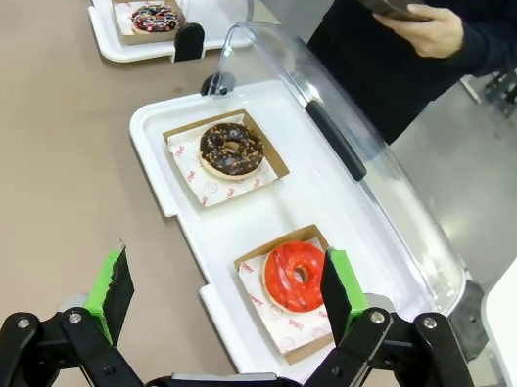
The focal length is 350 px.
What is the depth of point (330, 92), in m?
0.402
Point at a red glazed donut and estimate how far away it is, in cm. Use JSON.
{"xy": [293, 265], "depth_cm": 41.7}
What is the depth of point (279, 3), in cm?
252.4
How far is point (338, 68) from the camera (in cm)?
76.9
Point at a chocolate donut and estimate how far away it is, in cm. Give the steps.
Location: (232, 150)
Endpoints: (200, 151), (262, 151)
Size in the image = 262 − 200 = 62 px
Actual size ≈ 9.1 cm
Depth = focal length × actual size / size in the image = 350 × 9.1 / 62 = 51.4 cm
